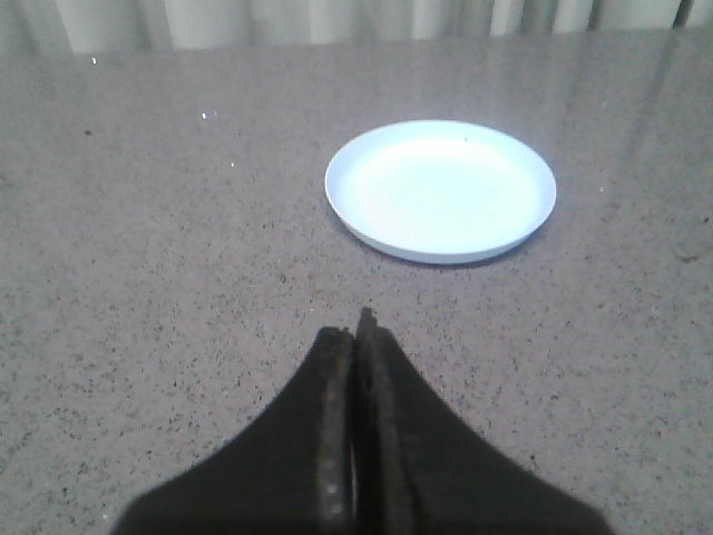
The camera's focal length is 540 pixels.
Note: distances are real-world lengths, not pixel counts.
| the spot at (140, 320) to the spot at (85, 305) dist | 4.5 centimeters |
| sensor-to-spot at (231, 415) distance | 31.1 centimeters |
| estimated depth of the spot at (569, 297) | 36.9 centimeters |
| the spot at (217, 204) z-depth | 46.1 centimeters |
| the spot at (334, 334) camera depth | 12.0 centimeters |
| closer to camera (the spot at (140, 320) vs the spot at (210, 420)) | the spot at (210, 420) |
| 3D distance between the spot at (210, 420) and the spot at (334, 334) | 22.0 centimeters |
